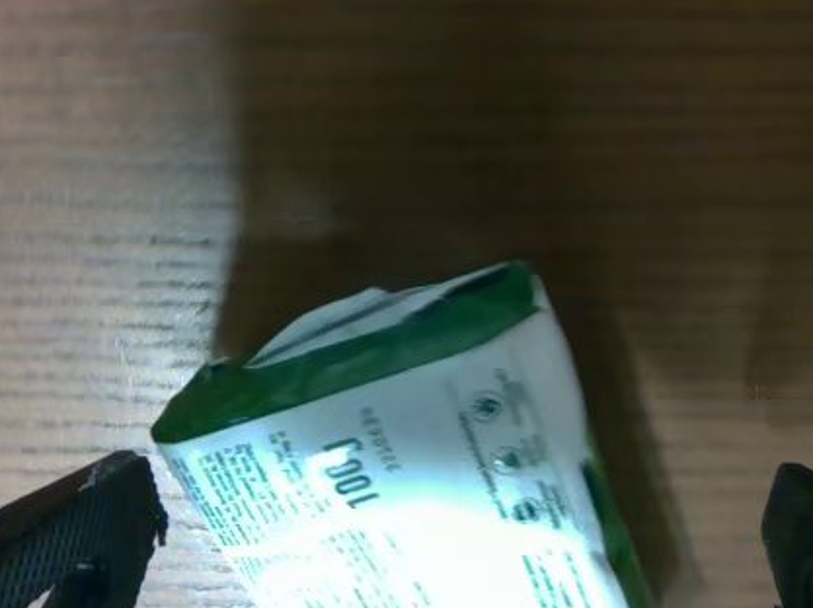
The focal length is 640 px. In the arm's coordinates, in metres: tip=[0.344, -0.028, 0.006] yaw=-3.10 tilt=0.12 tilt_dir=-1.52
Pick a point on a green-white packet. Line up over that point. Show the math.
Green-white packet: pixel (377, 449)
Where the gripper would land: (451, 511)
Gap right in the picture: about -0.009 m
Gap up in the picture: about 0.017 m
Picture right, in the arm's axes = (cos(yaw), sin(yaw)) = (cos(-3.10), sin(-3.10)) = (-0.999, -0.042)
Picture up, in the arm's axes = (-sin(yaw), cos(yaw)) = (0.042, -0.999)
Move = gap right * picture right + gap up * picture up = -0.009 * (-0.999, -0.042) + 0.017 * (0.042, -0.999) = (0.010, -0.017) m
Target = tip + move = (0.344, -0.028) + (0.010, -0.017) = (0.354, -0.045) m
Distance to move = sqrt(0.010^2 + (-0.017)^2) = 0.01972 m
Lined up already (within 0.02 m)? 0.01972 < 0.02, so yes
